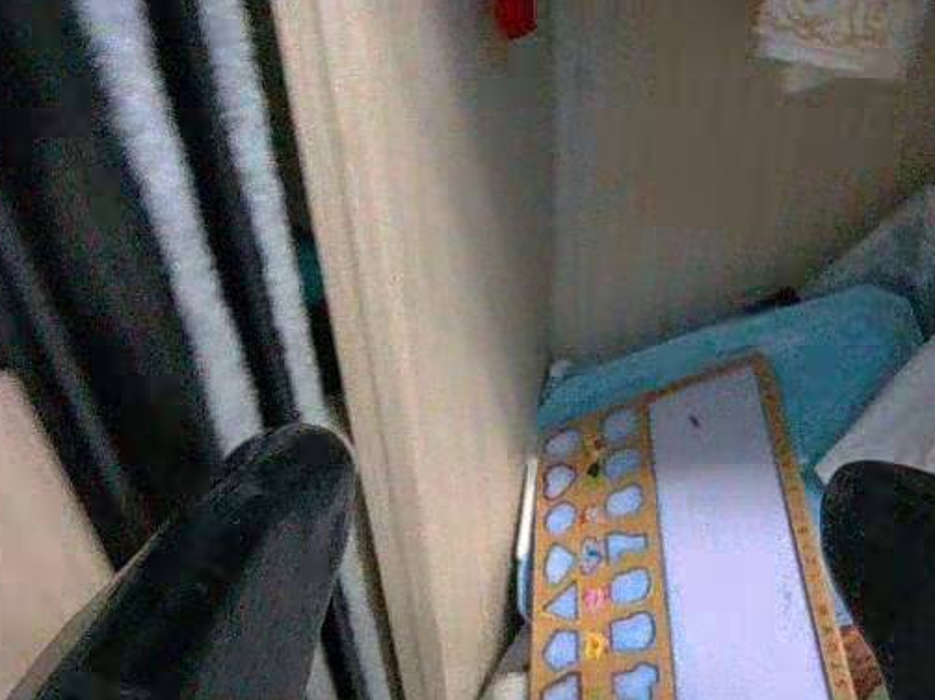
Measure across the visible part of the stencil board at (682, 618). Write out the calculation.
True size ≈ 19.5 cm
Endpoints: (534, 618), (833, 618)
Apparent size = 833 - 534 = 299 px
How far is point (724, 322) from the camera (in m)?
0.578
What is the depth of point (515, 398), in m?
0.540
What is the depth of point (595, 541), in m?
0.541
